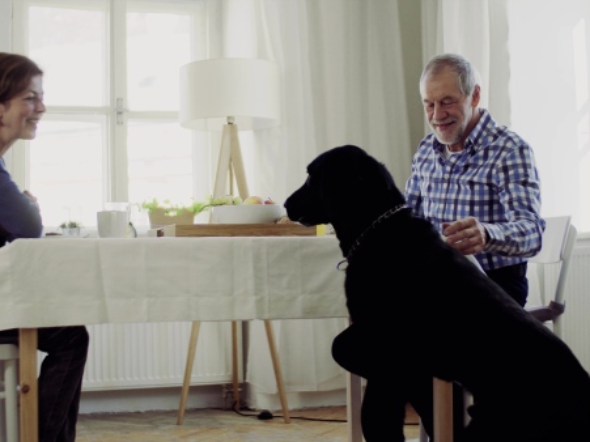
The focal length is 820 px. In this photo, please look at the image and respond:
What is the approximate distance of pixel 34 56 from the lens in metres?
3.79

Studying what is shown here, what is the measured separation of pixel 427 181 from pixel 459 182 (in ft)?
0.46

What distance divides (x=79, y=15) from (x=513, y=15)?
199cm

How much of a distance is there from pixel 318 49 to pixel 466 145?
1.83 m

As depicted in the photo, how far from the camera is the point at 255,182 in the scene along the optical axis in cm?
374

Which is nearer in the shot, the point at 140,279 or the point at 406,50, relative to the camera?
the point at 140,279

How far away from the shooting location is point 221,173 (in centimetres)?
334

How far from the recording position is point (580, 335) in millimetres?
3089

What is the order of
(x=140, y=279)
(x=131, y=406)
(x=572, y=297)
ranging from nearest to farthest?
(x=140, y=279) < (x=572, y=297) < (x=131, y=406)

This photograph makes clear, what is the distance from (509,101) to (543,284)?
29.4 inches

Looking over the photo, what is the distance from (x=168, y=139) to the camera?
395cm

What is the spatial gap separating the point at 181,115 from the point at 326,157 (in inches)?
68.1

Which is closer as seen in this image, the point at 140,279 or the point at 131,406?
the point at 140,279

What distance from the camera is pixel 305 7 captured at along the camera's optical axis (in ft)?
12.6

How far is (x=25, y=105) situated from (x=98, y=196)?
6.05 feet

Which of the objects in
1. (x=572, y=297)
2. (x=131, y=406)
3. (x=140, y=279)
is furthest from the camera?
(x=131, y=406)

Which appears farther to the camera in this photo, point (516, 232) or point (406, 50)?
point (406, 50)

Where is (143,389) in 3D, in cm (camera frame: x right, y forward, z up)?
(-69, 370, -77)

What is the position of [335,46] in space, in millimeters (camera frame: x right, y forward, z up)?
(192, 3889, 829)

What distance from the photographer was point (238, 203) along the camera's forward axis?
2226mm

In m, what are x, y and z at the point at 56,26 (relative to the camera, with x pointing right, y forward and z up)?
(-1.13, 3.82, 0.92)

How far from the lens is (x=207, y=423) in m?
3.40

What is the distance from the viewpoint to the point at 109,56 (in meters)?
3.86
